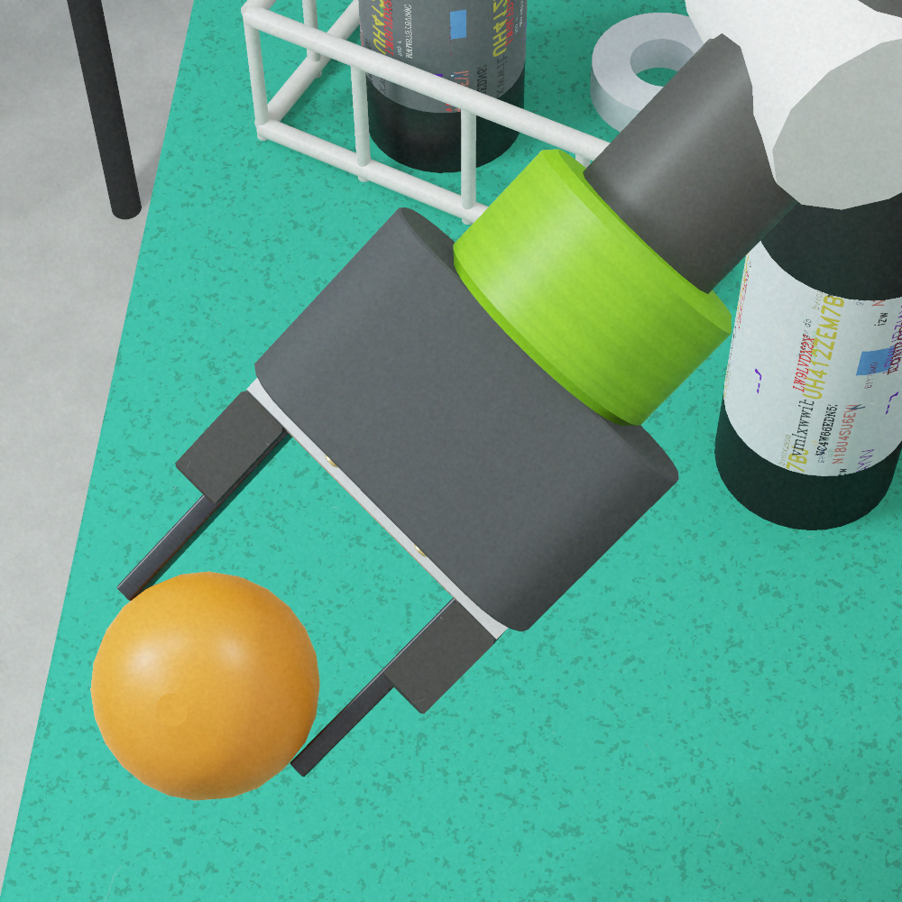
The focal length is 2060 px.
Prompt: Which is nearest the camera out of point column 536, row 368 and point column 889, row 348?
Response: Point column 536, row 368

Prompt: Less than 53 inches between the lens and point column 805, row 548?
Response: Yes

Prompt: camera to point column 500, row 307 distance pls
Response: 20.6 inches

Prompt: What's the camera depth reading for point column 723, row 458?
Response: 33.7 inches

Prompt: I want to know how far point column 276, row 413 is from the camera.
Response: 22.1 inches

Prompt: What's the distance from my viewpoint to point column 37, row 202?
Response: 76.2 inches

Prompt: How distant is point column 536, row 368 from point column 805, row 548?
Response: 13.4 inches

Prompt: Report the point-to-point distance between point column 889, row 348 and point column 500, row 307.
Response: 10.8 inches

